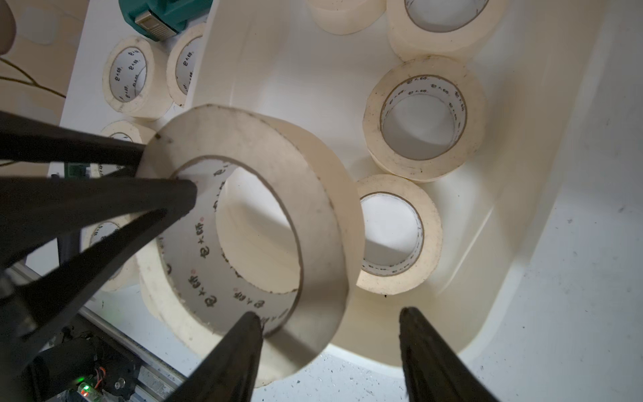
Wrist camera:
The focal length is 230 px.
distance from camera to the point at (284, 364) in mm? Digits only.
106
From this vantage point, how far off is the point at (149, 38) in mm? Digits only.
370
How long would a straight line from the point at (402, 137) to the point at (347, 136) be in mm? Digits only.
65
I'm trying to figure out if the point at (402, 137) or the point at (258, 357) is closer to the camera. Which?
point at (258, 357)
